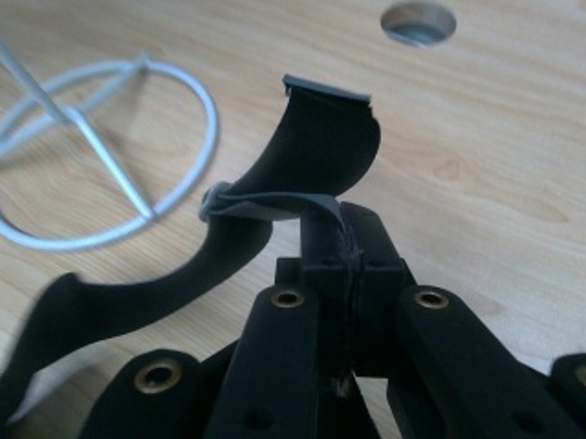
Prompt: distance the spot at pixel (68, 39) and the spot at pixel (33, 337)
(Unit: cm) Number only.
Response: 23.4

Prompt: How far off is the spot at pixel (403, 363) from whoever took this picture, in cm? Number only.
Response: 7.3

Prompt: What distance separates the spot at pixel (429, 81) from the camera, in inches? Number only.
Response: 9.4

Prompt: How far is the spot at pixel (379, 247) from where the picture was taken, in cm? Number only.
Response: 8.6

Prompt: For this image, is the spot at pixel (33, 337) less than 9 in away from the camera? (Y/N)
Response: Y.

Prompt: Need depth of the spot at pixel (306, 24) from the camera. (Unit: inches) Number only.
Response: 10.9

